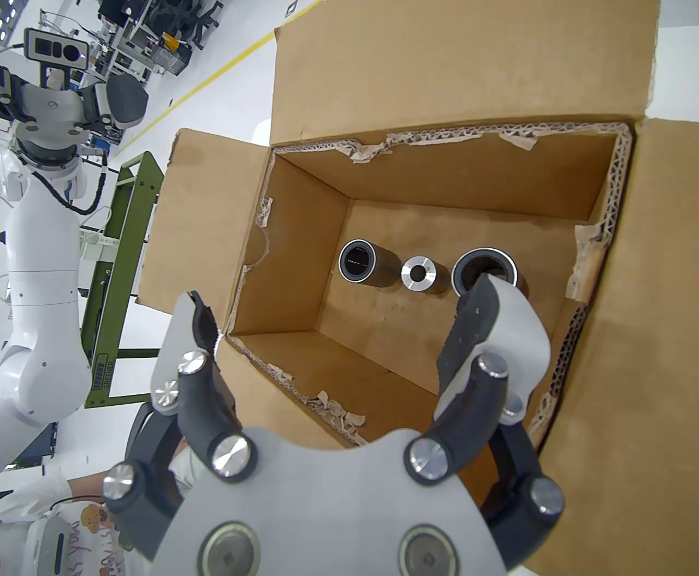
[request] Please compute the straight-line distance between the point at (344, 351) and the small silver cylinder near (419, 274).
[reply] ~15.4 centimetres.
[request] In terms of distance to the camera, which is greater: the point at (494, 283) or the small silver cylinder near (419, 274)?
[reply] The small silver cylinder near (419, 274).
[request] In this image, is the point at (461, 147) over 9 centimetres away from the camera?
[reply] Yep.
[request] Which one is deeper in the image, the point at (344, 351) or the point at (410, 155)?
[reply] The point at (344, 351).
